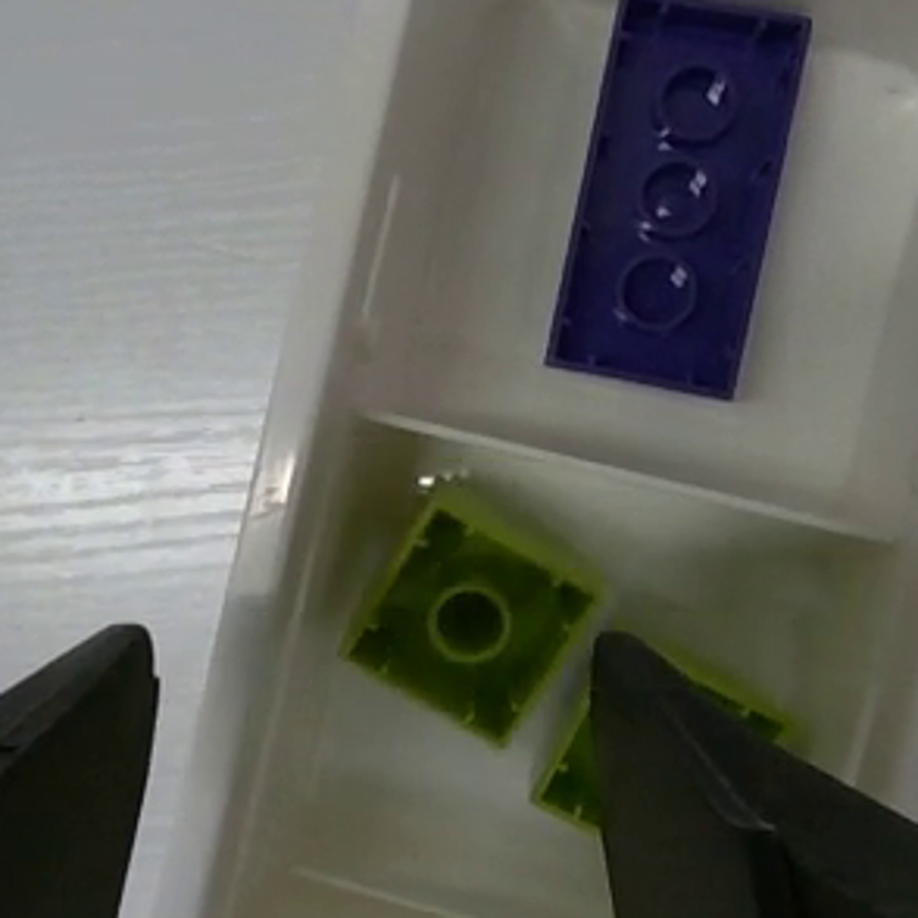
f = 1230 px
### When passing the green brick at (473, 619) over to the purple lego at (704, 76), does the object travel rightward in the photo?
Yes.

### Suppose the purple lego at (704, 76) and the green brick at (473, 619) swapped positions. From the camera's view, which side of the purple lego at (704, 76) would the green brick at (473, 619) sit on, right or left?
Right.

